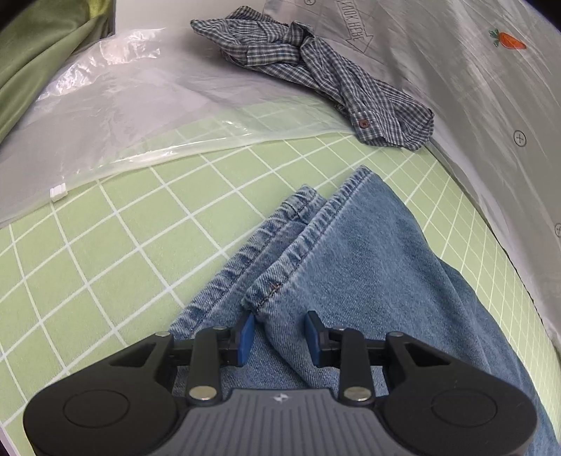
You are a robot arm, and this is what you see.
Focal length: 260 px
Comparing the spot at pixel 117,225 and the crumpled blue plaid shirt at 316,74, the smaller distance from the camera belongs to the spot at pixel 117,225.
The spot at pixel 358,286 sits 18.1 cm from the camera.
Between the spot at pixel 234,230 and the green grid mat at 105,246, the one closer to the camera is the green grid mat at 105,246.
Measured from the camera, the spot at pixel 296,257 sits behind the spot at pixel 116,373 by 10.8 cm.
